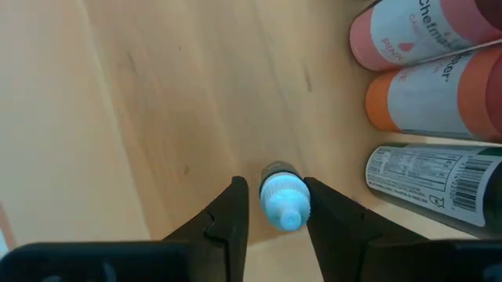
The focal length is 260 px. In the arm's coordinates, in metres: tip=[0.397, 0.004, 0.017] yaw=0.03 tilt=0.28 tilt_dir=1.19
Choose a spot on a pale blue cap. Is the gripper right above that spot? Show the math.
Pale blue cap: pixel (285, 195)
Going straight down, the gripper lands at: (276, 185)
Gap right in the picture ≈ -0.003 m
Gap up in the picture ≈ 0.004 m
Picture right, in the arm's axes = (cos(yaw), sin(yaw)) = (cos(0.03), sin(0.03)) = (1.000, 0.030)
Picture up, in the arm's axes = (-sin(yaw), cos(yaw)) = (-0.030, 1.000)
Move = gap right × picture right + gap up × picture up = -0.003 × (1.000, 0.030) + 0.004 × (-0.030, 1.000) = (-0.003, 0.004) m
Goal = tip + move = (0.397, 0.004) + (-0.003, 0.004) = (0.394, 0.008) m
Distance to move = √((-0.003)² + 0.004²) = 0.005 m
Lined up (within 0.02 m)? 0.005 < 0.02, so yes
